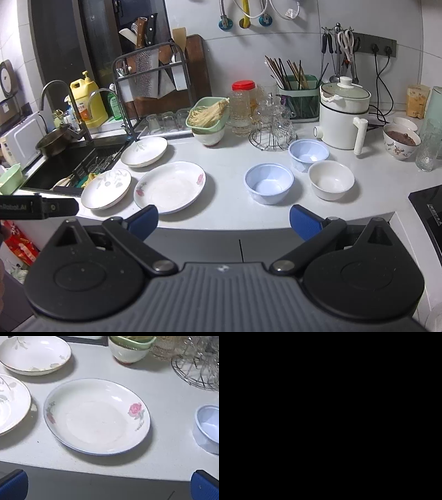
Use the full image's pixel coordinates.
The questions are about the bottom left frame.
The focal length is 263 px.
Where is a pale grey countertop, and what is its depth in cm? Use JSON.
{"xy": [180, 409], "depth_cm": 59.8}
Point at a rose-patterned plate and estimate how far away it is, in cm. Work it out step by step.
Position in the image: (97, 416)
Opposite edges: (43, 417), (150, 417)
Apparent size = 150 - 43 = 107 px
Real size ≈ 20.2 cm
Depth = focal length · real size / apparent size = 263 · 20.2 / 107 = 49.7 cm
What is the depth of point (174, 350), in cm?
72.9
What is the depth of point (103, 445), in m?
0.471
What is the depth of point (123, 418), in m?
0.528
